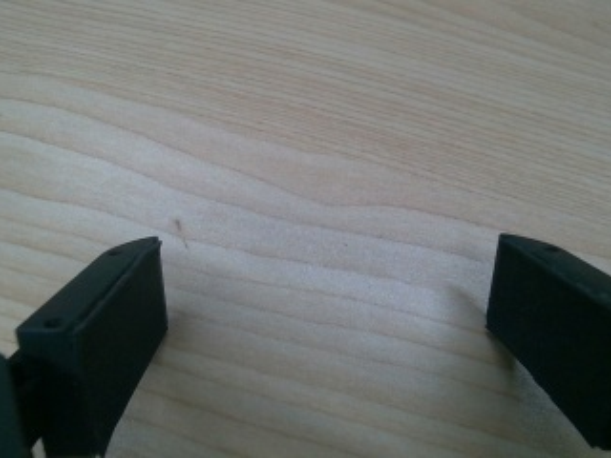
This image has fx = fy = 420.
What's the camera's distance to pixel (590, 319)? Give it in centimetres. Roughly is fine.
7 cm
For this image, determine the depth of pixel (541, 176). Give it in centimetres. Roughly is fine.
15 cm
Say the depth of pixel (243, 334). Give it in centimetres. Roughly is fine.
12 cm
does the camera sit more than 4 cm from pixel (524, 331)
yes
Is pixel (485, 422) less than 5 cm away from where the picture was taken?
no
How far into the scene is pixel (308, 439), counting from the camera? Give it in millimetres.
116 mm
